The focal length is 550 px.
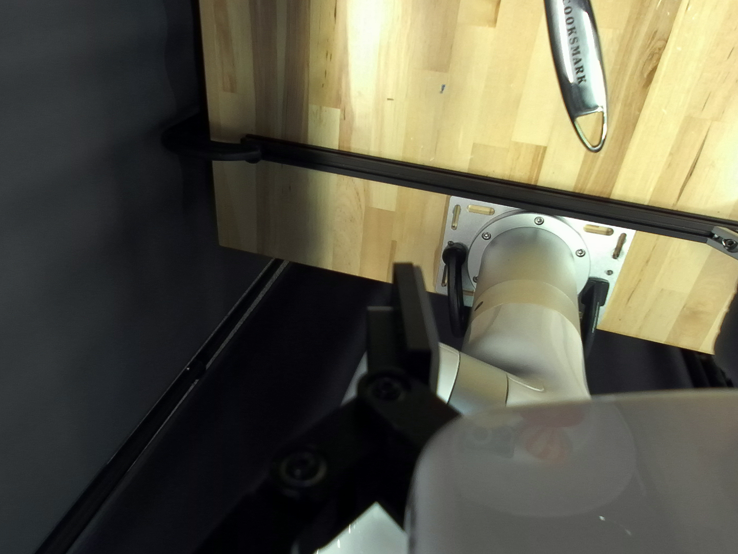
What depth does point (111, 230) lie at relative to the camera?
2.007 feet

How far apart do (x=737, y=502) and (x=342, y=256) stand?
607 mm

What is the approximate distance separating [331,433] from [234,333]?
0.915m

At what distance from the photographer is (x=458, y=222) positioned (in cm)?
59.4

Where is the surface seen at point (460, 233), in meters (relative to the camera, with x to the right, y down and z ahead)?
(0.100, -0.047, 0.602)

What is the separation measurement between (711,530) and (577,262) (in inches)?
20.84

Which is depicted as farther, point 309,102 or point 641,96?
point 309,102

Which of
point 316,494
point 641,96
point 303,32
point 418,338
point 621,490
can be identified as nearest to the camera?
point 621,490

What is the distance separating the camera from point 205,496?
74.1 centimetres

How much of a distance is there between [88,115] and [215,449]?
0.495 meters

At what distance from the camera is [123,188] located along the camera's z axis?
613 mm

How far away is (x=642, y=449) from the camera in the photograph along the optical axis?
71 mm

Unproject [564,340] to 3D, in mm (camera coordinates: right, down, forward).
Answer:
(144, 47, 408)

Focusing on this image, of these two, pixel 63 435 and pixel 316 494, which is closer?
pixel 316 494

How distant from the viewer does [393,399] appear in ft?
0.328

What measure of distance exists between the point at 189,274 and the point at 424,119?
437 millimetres

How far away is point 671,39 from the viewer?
1.526 feet

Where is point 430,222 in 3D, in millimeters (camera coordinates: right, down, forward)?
(68, -61, 608)

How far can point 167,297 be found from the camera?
75.7 centimetres

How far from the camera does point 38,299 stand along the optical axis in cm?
52.9

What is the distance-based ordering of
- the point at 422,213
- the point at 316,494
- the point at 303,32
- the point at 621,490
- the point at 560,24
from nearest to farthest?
1. the point at 621,490
2. the point at 316,494
3. the point at 560,24
4. the point at 303,32
5. the point at 422,213

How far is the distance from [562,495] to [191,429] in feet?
2.747

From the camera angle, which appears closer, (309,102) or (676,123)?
(676,123)
